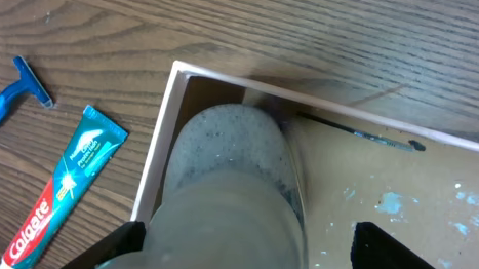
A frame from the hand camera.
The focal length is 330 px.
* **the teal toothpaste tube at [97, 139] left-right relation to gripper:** left
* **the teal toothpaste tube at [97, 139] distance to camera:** 227 millimetres
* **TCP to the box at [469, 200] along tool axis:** 76 millimetres
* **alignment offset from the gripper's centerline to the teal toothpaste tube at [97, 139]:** 101 millimetres to the left, 36 millimetres down
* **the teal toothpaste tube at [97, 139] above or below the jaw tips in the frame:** above
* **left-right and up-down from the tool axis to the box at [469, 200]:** 124 millimetres to the right, 46 millimetres down
